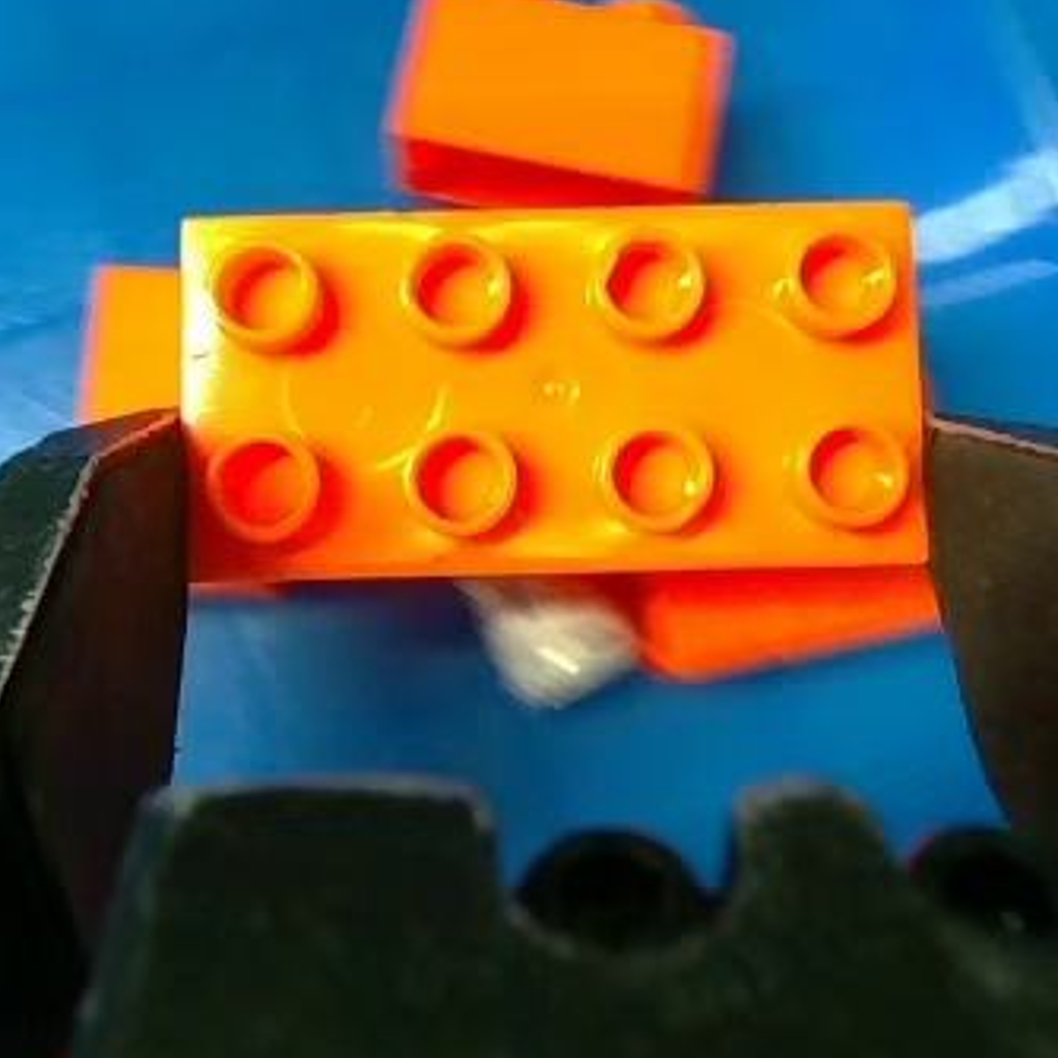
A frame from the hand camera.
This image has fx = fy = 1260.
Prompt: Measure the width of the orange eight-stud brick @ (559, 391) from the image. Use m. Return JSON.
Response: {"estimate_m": 0.029}

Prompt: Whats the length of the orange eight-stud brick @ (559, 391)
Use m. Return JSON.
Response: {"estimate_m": 0.059}

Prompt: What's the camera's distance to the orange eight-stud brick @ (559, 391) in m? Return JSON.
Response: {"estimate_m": 0.100}

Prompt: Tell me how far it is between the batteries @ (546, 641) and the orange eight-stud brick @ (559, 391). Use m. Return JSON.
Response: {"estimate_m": 0.025}

